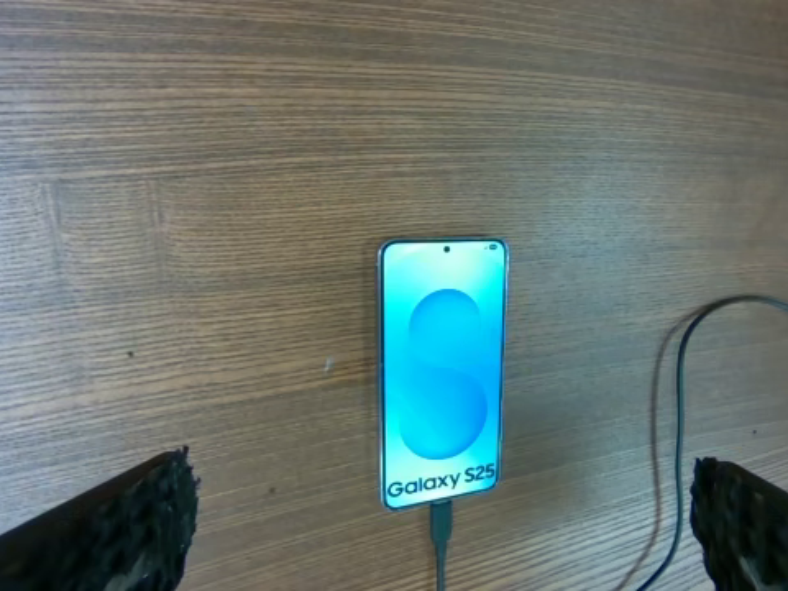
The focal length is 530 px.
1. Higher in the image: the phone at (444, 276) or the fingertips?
The phone at (444, 276).
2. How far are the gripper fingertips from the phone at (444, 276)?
184 millimeters.
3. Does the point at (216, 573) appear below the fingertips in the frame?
Yes.
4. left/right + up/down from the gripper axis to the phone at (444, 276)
Left by 5 millimeters, down by 38 millimeters.
